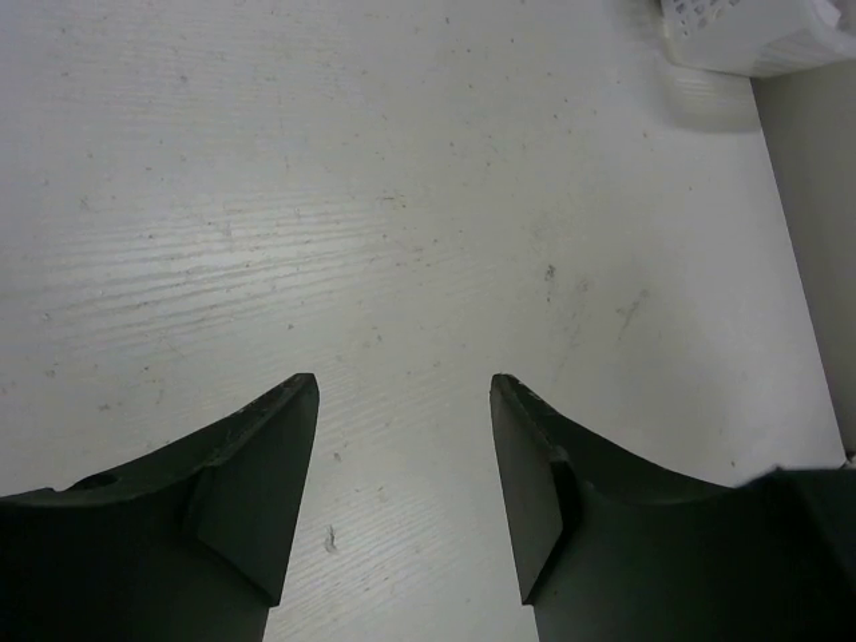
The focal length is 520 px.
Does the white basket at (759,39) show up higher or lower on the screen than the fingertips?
The white basket at (759,39) is higher in the picture.
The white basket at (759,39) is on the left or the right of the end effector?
right
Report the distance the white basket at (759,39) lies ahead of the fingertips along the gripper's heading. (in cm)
Estimated 33.7 centimetres.
